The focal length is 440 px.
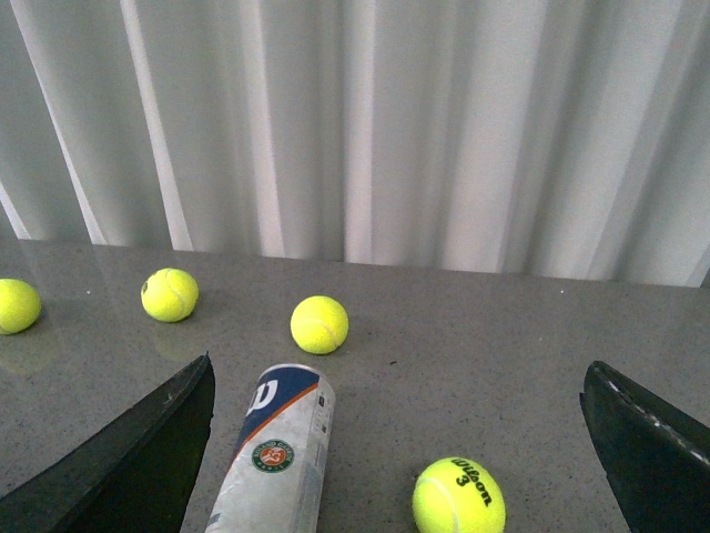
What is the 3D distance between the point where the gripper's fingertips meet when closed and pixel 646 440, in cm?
5.0

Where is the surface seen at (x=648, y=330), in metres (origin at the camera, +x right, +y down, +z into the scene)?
(0.386, 0.077, 0.577)

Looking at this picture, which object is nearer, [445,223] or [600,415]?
[600,415]

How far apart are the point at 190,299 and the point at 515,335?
0.416m

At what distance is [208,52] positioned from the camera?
59.1cm

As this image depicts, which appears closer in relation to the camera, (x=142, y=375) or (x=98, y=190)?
(x=142, y=375)

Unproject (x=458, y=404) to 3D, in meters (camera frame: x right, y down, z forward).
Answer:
(0.108, 0.139, 0.461)

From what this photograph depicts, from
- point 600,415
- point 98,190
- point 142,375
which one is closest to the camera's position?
point 600,415

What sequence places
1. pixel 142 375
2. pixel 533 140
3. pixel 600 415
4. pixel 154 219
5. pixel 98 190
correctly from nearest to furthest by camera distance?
1. pixel 600 415
2. pixel 142 375
3. pixel 533 140
4. pixel 98 190
5. pixel 154 219

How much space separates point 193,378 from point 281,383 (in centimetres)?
30.4

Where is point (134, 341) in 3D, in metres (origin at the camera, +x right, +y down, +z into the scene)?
(-0.270, 0.085, 0.537)

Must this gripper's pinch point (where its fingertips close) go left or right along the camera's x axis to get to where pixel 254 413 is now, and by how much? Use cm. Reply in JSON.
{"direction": "left", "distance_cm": 9.0}

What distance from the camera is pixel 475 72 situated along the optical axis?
56.6 cm

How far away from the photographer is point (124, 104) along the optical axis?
2.100 feet

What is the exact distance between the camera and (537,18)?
1.679 ft

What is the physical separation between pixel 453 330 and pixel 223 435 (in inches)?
11.93

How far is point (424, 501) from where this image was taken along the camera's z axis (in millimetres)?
321

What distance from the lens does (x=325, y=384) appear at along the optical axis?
15.44 inches

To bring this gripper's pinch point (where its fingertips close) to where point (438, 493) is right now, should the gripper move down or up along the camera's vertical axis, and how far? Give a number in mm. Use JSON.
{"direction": "down", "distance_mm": 136}

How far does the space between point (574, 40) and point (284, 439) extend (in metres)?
0.566

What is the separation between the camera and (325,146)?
649 mm

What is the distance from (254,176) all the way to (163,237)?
22.0 centimetres

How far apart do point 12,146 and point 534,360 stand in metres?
0.798

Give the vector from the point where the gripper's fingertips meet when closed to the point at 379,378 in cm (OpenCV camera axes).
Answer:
(1.9, 9.6, 39.2)

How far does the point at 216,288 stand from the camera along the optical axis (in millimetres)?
641

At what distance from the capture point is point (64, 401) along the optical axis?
17.84 inches
